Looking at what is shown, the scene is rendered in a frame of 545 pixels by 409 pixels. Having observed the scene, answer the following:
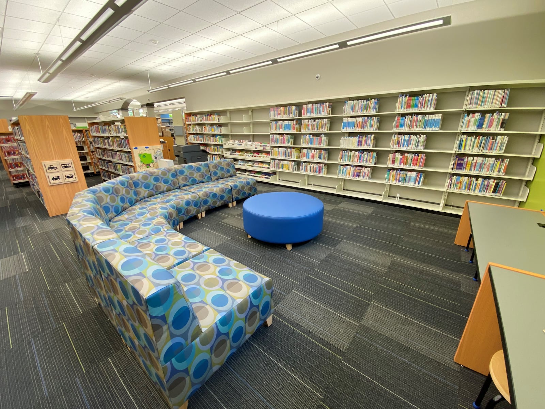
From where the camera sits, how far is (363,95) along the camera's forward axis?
14.3 feet

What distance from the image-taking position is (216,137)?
728 centimetres

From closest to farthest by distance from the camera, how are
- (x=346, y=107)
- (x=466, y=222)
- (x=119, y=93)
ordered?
1. (x=466, y=222)
2. (x=346, y=107)
3. (x=119, y=93)

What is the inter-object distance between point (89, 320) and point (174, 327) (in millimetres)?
1427

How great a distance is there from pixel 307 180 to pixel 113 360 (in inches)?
201

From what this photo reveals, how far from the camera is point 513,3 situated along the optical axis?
311 cm

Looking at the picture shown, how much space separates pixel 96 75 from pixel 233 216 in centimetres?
742

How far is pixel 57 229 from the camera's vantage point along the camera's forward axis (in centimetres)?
369

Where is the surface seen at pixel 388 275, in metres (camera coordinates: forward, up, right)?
(2.46, -0.79, 1.29)

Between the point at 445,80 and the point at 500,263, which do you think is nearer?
the point at 500,263

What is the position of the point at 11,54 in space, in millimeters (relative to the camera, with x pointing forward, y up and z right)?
(5066, 3433, -5988)

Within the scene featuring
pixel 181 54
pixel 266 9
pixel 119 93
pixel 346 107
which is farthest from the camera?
pixel 119 93

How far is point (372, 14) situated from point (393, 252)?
12.8 ft

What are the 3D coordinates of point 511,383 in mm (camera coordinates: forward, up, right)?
(724, -587, 783)

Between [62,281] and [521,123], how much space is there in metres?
6.48

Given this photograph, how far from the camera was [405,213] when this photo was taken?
4141 mm

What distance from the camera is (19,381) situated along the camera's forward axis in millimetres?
1480

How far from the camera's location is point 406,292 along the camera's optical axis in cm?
221

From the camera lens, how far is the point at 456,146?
3.64m

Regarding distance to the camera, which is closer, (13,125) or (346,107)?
(346,107)

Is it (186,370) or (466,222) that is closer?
(186,370)

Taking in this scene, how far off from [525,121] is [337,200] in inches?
120

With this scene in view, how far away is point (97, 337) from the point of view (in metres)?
1.78
